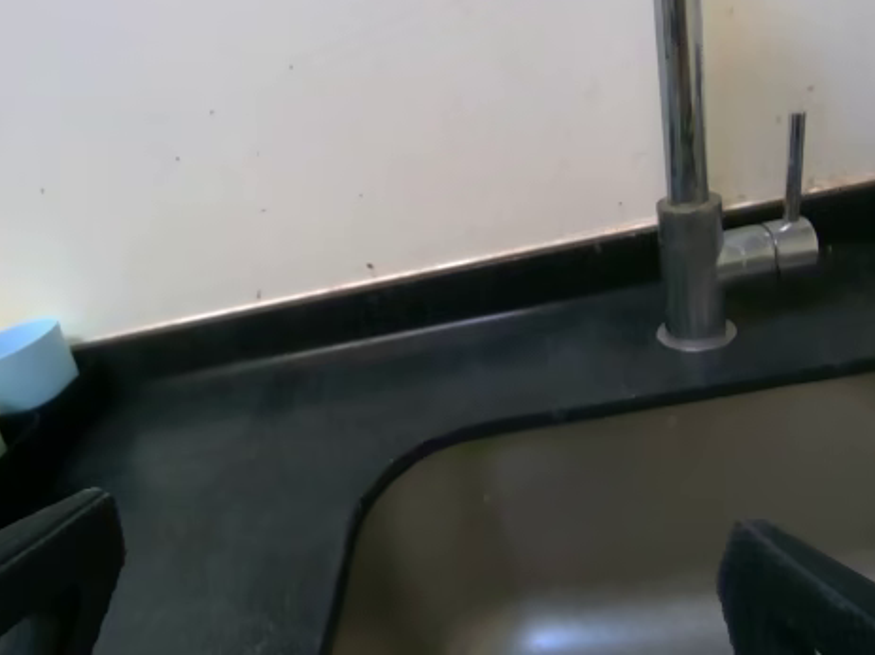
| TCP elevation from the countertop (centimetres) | 16.1 |
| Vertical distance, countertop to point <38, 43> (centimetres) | 26.8 |
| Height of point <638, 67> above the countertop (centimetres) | 15.6 |
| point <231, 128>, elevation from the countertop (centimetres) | 18.0 |
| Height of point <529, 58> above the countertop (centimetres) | 17.8 |
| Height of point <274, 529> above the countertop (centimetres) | 0.0 |
